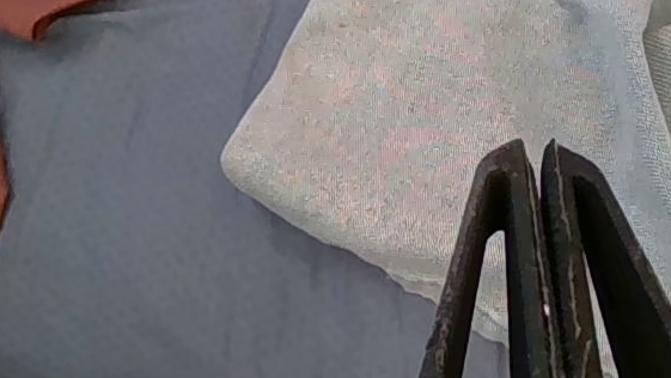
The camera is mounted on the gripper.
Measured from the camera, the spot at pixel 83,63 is 473 millimetres away.
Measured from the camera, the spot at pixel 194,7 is 477 millimetres away.
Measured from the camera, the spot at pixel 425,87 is 357 millimetres away.
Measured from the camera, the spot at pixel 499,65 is 356 millimetres away.
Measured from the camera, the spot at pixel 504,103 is 349 millimetres away.
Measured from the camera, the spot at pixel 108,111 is 457 millimetres away.
